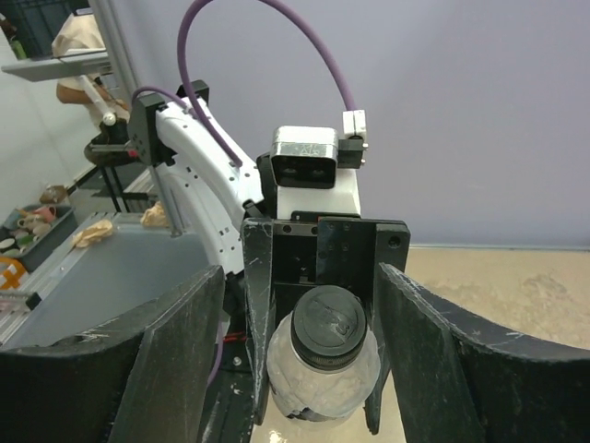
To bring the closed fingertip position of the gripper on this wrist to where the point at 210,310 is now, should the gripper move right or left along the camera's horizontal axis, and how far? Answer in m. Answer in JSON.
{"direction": "left", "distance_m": 0.031}

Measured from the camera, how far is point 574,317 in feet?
2.051

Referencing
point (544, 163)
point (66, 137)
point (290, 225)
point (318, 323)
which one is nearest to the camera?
point (318, 323)

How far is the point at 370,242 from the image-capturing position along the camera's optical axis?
24.7cm

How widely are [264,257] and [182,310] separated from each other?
0.139m

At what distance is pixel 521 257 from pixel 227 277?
0.608 metres

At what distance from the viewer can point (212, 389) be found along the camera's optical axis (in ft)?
1.860

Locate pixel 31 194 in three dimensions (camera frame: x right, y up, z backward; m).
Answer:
(-1.901, 0.230, -2.517)

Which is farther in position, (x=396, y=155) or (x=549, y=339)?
(x=396, y=155)

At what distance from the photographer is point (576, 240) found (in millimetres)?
806

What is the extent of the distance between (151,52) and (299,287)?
626mm

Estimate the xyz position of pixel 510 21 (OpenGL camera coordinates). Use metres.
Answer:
(0.335, 0.331, -0.578)

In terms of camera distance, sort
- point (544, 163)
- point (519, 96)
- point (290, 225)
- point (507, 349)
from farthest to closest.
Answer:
point (544, 163) > point (519, 96) > point (290, 225) > point (507, 349)

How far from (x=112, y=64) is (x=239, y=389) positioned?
63.0 cm

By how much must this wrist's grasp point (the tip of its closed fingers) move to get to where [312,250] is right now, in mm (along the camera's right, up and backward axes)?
(8, 1, -116)

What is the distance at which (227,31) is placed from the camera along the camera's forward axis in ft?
2.104

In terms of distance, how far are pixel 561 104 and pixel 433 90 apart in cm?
22.8

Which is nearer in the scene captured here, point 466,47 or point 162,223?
point 466,47

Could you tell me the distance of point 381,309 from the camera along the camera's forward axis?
0.431 ft

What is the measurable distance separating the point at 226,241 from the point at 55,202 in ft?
8.301

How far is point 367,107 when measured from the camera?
69.0 centimetres

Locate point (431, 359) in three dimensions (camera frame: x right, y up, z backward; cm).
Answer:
(2.8, -2.8, -7.7)

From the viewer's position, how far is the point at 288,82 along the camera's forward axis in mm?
681

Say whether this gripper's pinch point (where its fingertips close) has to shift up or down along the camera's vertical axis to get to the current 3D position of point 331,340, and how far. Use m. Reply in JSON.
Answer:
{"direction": "down", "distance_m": 0.026}

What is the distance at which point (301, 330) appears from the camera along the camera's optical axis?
14.4 centimetres

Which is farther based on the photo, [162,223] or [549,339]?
[162,223]

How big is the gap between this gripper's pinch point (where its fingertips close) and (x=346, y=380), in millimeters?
57
